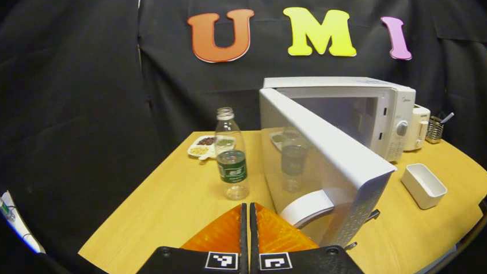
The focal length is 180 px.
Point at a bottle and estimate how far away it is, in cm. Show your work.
Pixel: (230, 141)
Edge pixels: (215, 155), (245, 152)
Size in the image = √((245 - 215)² + (155 - 152)²) = 30 px
True size ≈ 5.6 cm
Depth = focal length × true size / size in the image = 180 × 5.6 / 30 = 33.6 cm
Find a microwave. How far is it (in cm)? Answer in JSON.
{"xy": [363, 103], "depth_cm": 44.7}
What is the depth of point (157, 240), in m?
0.23
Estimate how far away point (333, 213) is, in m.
0.11
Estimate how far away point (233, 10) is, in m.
0.69
